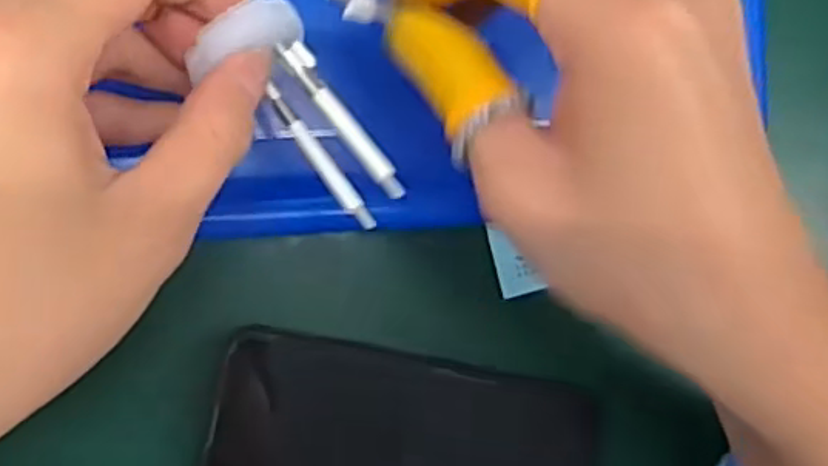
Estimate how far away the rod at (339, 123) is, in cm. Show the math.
Endpoints: (287, 46), (402, 195)
Actual size ~ 5.3 cm
Size in pixels = sqrt((402 - 287)**2 + (195 - 46)**2) = 188 px
Focal length ~ 870 px
Distance from the camera = focal length * actual size / size in pixels = 870 * 5.3 / 188 = 24.5 cm
